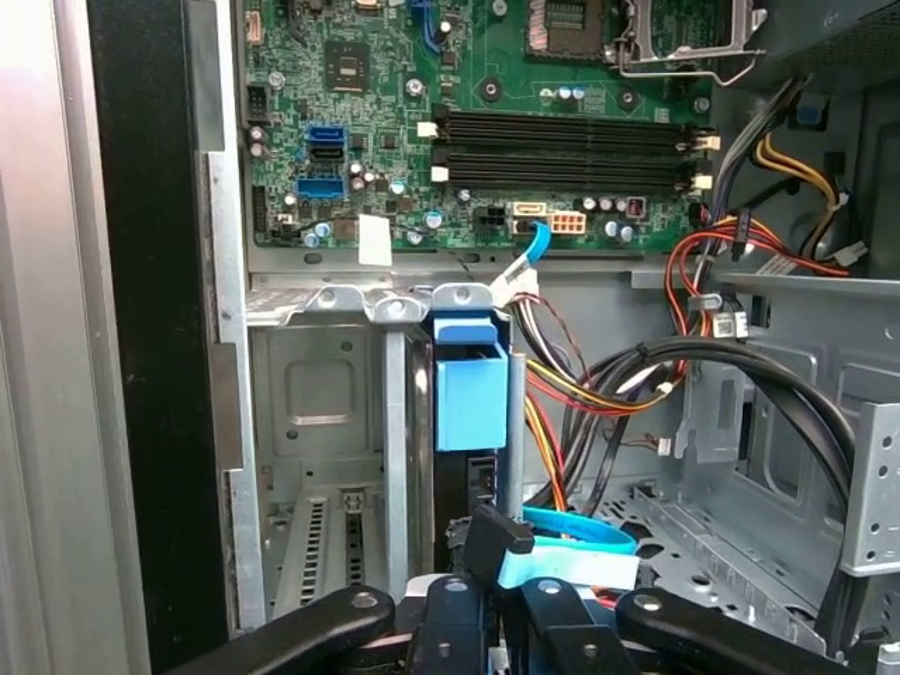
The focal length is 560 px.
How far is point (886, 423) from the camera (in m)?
0.18
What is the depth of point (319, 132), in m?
0.27
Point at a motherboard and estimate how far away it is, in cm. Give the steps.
Position in the image: (460, 120)
Edge pixels: (245, 122), (706, 127)
Apparent size = sqrt((706 - 245)^2 + (127 - 122)^2) = 461 px
Real size ≈ 23.8 cm
Distance = focal length * real size / apparent size = 560 * 23.8 / 461 = 28.9 cm
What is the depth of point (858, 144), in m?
0.34
